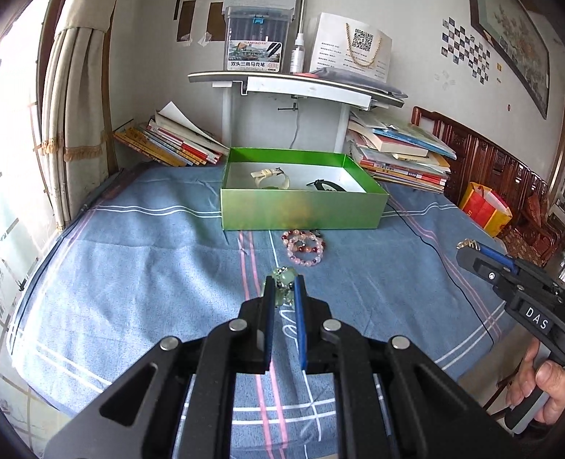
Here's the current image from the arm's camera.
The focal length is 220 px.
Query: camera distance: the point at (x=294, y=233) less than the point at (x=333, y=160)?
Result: yes
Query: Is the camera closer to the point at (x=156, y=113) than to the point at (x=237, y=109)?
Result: yes
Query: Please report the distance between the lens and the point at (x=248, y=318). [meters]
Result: approx. 0.083 m
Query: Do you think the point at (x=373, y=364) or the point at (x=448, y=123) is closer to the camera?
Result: the point at (x=373, y=364)
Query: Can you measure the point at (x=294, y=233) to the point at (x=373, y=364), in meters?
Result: approx. 0.295 m
